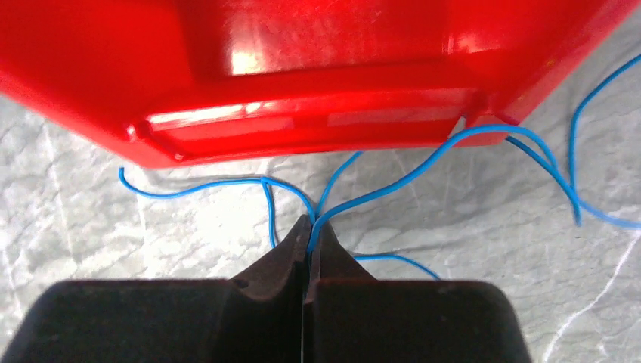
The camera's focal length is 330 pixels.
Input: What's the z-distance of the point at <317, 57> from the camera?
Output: Approximately 12.5cm.
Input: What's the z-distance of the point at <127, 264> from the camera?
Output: Approximately 16.8cm.
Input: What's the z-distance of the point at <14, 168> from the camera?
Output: Approximately 15.0cm.
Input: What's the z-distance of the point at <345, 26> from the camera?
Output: Approximately 12.0cm.
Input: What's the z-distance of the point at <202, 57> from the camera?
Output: Approximately 12.6cm.
